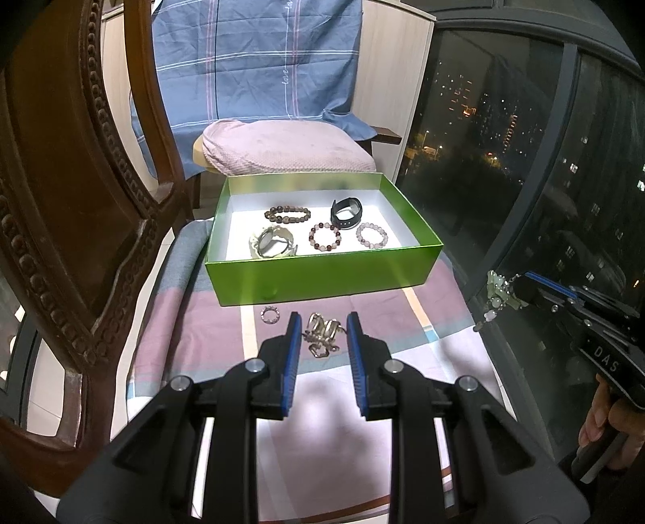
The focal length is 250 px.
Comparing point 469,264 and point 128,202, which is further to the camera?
point 469,264

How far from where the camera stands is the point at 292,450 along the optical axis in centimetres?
16.7

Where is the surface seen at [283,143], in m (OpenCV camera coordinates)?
(-0.083, -0.242, 0.487)

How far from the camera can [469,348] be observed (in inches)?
10.01

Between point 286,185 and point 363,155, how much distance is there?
206mm

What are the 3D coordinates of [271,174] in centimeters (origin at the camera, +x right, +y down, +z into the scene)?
(-8.2, -13.3, 38.2)

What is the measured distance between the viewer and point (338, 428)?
18.7 centimetres

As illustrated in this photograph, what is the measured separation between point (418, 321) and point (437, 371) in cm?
7.1

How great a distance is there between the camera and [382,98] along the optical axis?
972 mm

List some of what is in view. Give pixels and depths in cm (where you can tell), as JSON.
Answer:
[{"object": "small ring", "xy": [269, 313]}, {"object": "dark bead bracelet", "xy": [287, 213]}, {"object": "black band", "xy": [346, 212]}, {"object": "pale bangle", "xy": [272, 241]}, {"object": "pink cushion", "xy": [281, 151], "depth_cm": 44.9}]

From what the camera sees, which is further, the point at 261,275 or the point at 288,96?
the point at 288,96

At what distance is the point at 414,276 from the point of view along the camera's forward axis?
0.31m

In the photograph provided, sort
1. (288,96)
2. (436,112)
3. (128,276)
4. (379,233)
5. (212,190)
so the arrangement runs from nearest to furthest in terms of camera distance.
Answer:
1. (128,276)
2. (379,233)
3. (288,96)
4. (436,112)
5. (212,190)

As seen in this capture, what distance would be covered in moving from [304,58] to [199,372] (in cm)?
107.8

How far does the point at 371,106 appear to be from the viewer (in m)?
0.99

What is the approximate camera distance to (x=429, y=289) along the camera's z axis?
324 mm

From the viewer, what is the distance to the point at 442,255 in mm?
393

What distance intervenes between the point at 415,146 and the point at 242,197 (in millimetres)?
1090
